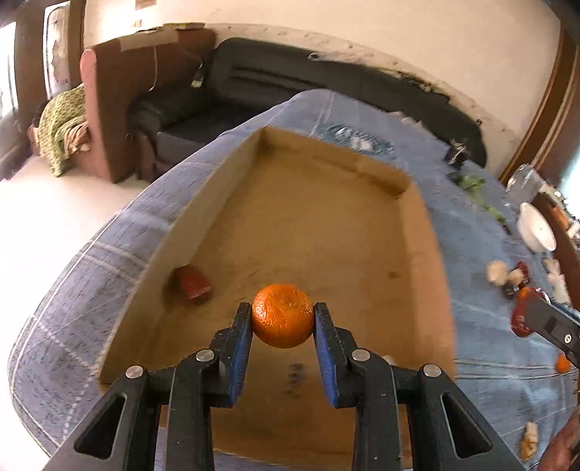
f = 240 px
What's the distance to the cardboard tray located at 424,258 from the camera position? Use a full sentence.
The cardboard tray located at 424,258 lies at roughly 8.1 in from the camera.
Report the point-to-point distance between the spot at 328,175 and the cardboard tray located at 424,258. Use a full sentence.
A string stretched from the spot at 328,175 to the cardboard tray located at 424,258 would measure 6.0 in.
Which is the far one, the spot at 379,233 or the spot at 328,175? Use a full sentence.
Between the spot at 379,233 and the spot at 328,175, the one lying at greater depth is the spot at 328,175.
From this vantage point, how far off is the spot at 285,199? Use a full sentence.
The distance from the camera to the spot at 285,199 is 9.5 in.
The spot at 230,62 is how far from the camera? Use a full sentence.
Seen from the camera, the spot at 230,62 lies at a depth of 47.5 in.
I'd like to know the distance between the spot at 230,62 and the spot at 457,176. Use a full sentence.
A string stretched from the spot at 230,62 to the spot at 457,176 would measure 57.8 in.
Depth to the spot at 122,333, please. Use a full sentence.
Looking through the camera, the spot at 122,333 is about 3.8 in away.
